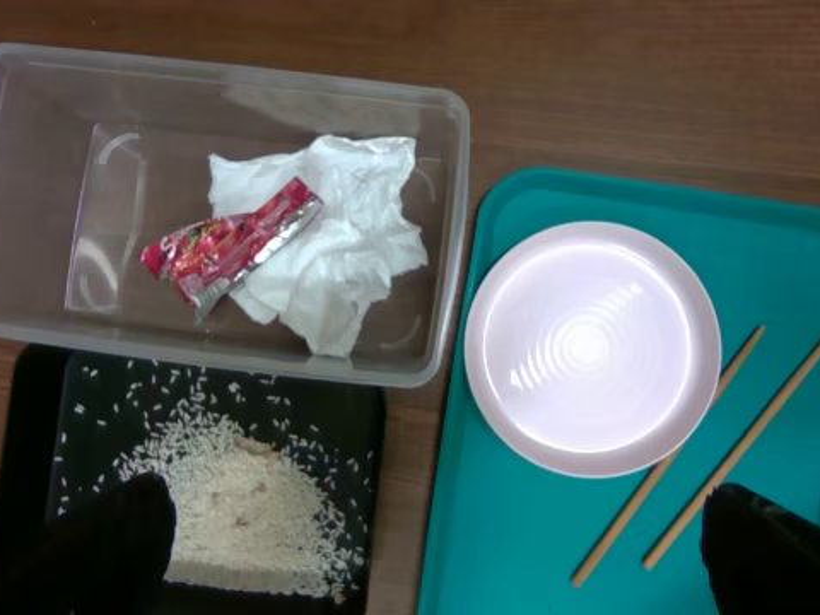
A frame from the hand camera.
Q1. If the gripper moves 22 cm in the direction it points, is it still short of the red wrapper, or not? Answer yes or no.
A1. Yes.

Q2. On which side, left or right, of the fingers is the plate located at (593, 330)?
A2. Right, I think.

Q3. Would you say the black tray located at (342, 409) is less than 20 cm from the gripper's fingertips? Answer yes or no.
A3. No.

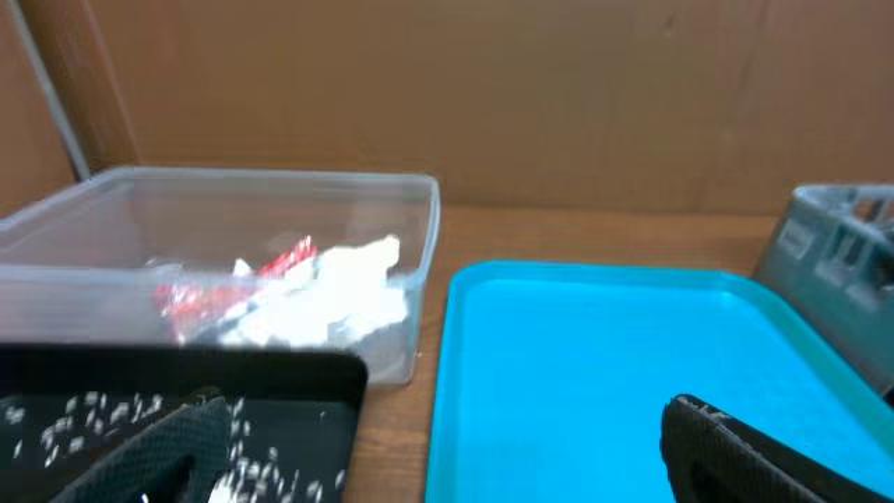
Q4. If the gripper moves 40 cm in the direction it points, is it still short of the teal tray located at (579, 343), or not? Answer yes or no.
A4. No.

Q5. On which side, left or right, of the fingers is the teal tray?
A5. Right, I think.

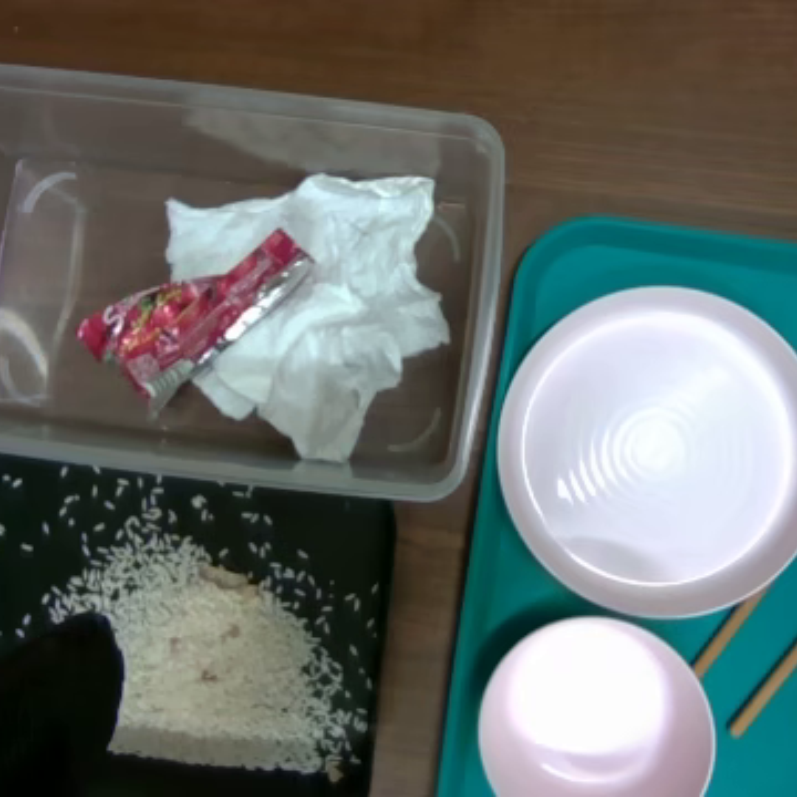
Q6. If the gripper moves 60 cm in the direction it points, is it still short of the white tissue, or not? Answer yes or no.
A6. No.

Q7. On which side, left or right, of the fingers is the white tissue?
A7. Left, I think.

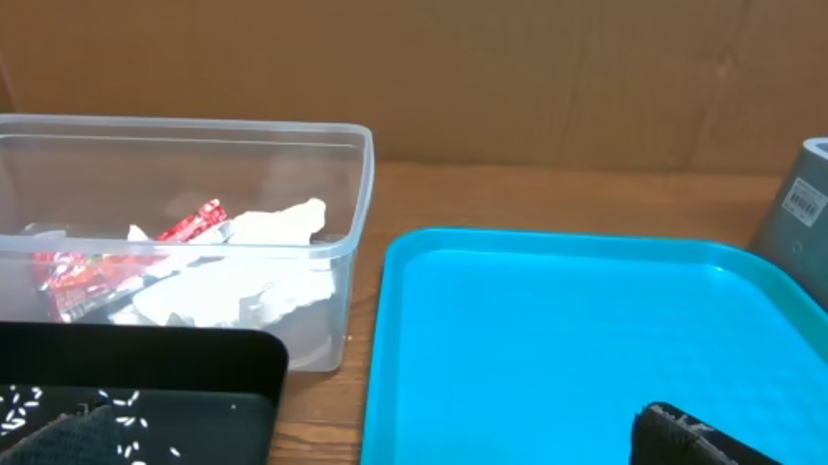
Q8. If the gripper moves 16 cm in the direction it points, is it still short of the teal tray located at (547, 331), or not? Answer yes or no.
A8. Yes.

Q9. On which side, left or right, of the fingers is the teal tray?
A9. Right, I think.

